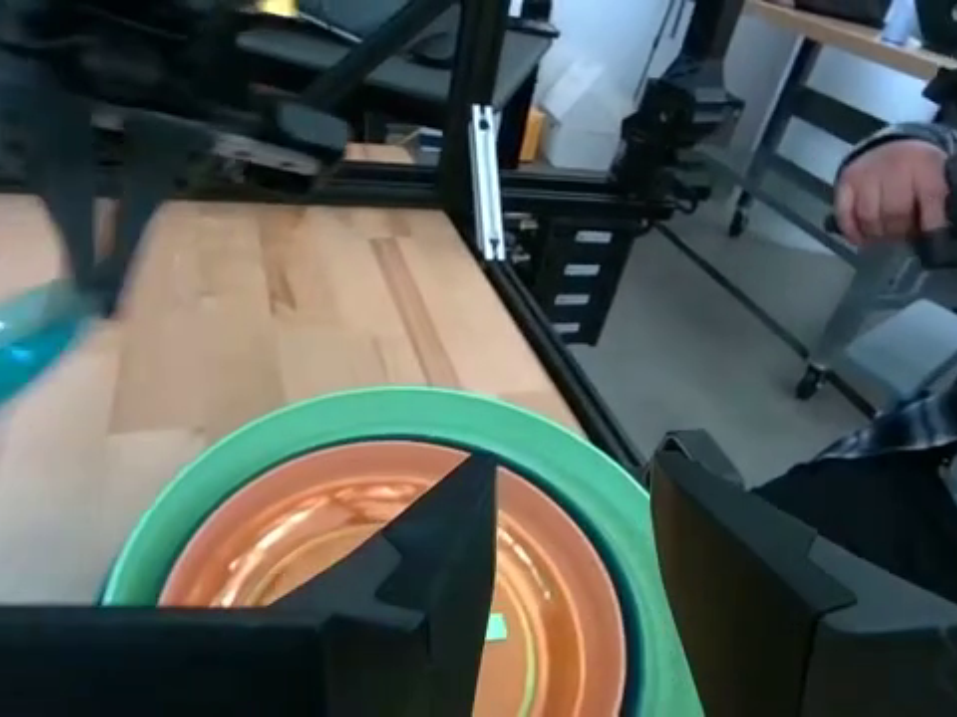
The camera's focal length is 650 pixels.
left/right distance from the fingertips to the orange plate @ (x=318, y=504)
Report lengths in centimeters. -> left 9.9
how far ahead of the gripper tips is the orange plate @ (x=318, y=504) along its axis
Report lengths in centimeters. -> 15.8
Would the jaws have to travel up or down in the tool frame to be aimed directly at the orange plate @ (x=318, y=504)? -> down
